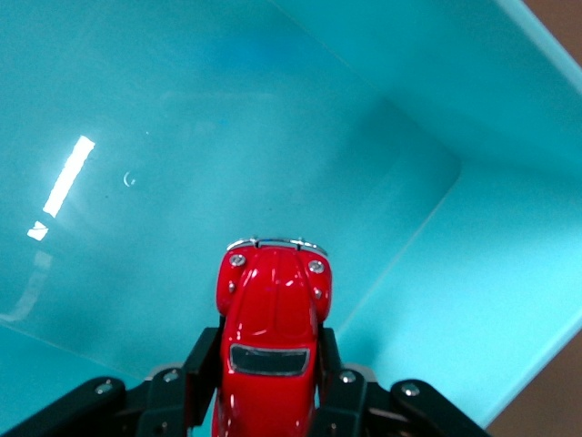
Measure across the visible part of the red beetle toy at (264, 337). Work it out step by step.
Real size ≈ 3.4 cm
Edges: (222, 336), (317, 340)
Apparent size = √((317 - 222)² + (340 - 336)²) = 95 px
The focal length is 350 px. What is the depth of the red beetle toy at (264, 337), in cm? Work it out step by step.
Distance = focal length × real size / apparent size = 350 × 3.4 / 95 = 12.5 cm
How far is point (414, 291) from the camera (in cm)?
21.1
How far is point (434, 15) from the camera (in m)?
0.12
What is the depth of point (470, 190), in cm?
21.3
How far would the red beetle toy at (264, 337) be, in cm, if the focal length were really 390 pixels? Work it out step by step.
Distance = focal length × real size / apparent size = 390 × 3.4 / 95 = 14.0 cm
